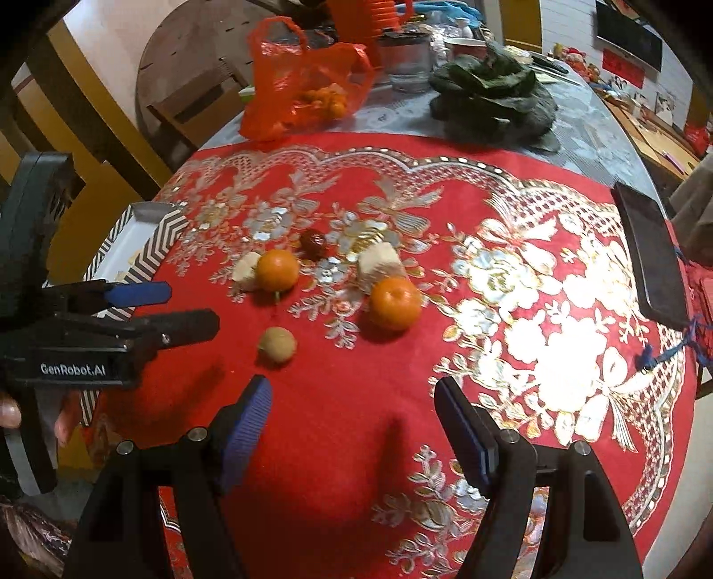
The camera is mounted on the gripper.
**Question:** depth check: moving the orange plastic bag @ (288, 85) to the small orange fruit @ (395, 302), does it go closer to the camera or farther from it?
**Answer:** closer

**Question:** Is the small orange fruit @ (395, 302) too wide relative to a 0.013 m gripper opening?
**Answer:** Yes

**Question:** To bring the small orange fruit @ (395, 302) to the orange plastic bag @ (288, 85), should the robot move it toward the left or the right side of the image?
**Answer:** left

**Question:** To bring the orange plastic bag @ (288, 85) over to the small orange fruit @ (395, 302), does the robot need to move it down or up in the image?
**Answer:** down

